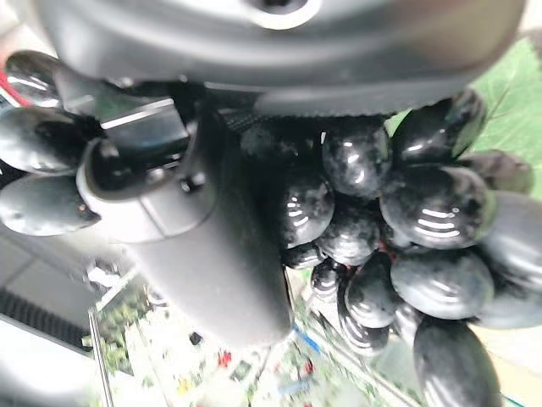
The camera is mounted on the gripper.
Q1. If I'm looking through this camera, how far away is the spot at (17, 208)?
[a] 0.076 m
[b] 0.051 m
[c] 0.035 m
[d] 0.111 m
A1. [a] 0.076 m

Q2. So how far away from us is the spot at (181, 74) in this picture?
[a] 0.045 m
[b] 0.094 m
A2. [a] 0.045 m

Q3. What depth would a depth sensor at the camera report for the spot at (534, 308)?
[a] 0.072 m
[b] 0.019 m
[c] 0.010 m
[d] 0.037 m
A3. [a] 0.072 m

Q4. What's the camera depth reading for the spot at (3, 126)?
[a] 0.033 m
[b] 0.067 m
[c] 0.017 m
[d] 0.135 m
A4. [b] 0.067 m

Q5. What's the depth to the spot at (67, 46)?
[a] 0.167 m
[b] 0.021 m
[c] 0.084 m
[d] 0.042 m
A5. [d] 0.042 m

Q6. Determine whether the spot at (39, 130) is positioned at a distance of less than 0.1 m from the camera.
[a] Yes
[b] No
A6. [a] Yes

Q7. Tell me how far into the scene the spot at (444, 203) sits, measured from the camera.
[a] 0.017 m
[b] 0.063 m
[c] 0.032 m
A7. [b] 0.063 m

Q8. Please determine how far apart the spot at (17, 208) and the spot at (39, 130) are.
[a] 0.027 m
[b] 0.015 m
[c] 0.009 m
[d] 0.048 m
A8. [a] 0.027 m

